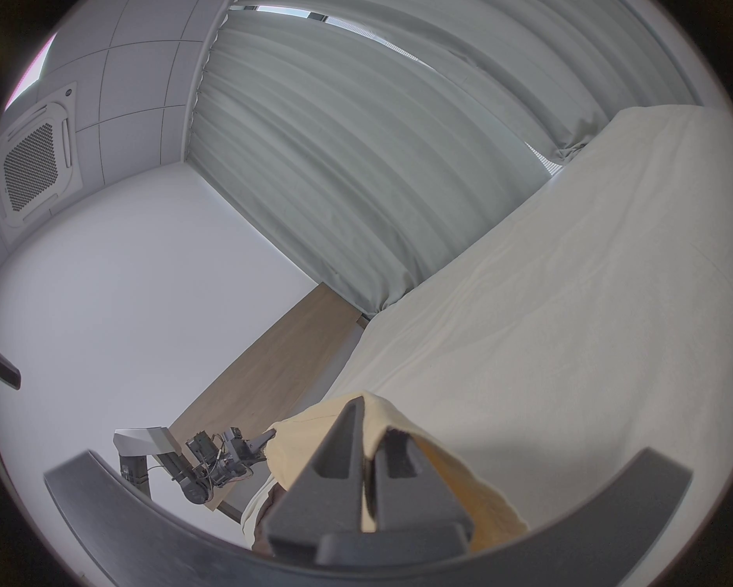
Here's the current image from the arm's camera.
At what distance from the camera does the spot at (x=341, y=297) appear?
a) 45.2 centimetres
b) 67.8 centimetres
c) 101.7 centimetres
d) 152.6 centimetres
d

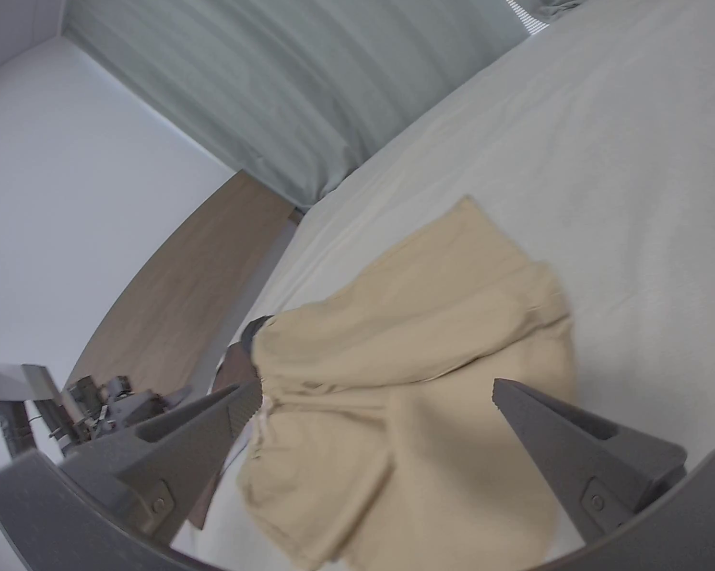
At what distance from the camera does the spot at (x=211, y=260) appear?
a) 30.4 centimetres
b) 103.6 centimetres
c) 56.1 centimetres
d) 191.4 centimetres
b

